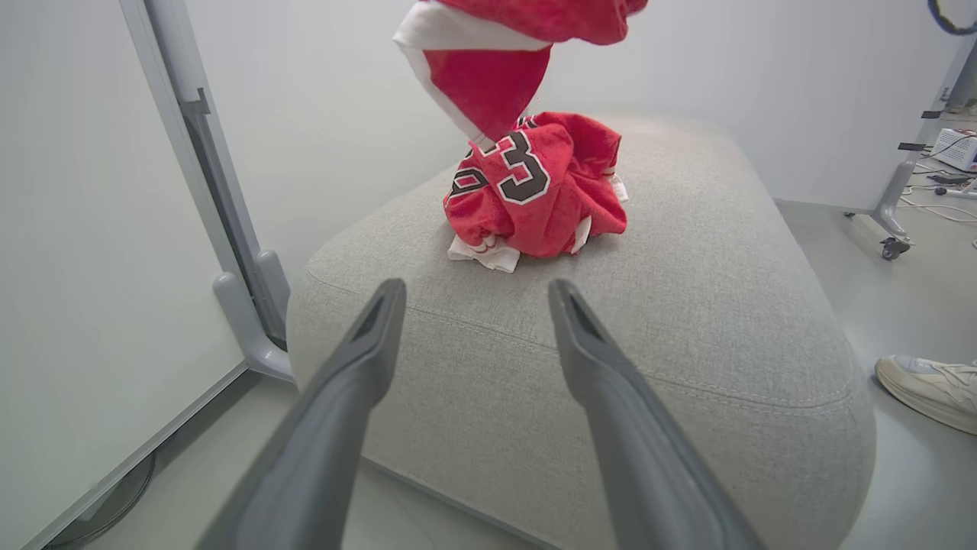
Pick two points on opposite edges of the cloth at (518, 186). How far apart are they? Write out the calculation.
True size ≈ 15.0 cm
Opposite edges: (449, 192), (608, 180)
Apparent size = √((608 − 449)² + (192 − 180)²) = 159 px
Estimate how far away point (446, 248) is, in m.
0.382
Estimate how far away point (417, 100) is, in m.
0.968
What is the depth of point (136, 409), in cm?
48.3
